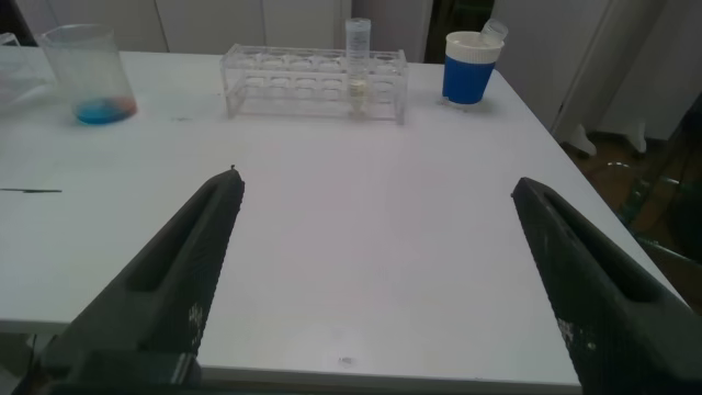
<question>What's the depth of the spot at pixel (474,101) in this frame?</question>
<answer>Its depth is about 0.521 m.</answer>
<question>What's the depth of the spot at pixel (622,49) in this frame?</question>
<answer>Its depth is about 1.491 m.</answer>
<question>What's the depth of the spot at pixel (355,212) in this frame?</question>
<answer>Its depth is about 0.343 m.</answer>
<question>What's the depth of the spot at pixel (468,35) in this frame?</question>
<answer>Its depth is about 0.502 m.</answer>
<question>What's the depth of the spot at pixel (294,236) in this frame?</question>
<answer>Its depth is about 0.316 m.</answer>
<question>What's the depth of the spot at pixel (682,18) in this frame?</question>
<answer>Its depth is about 1.455 m.</answer>
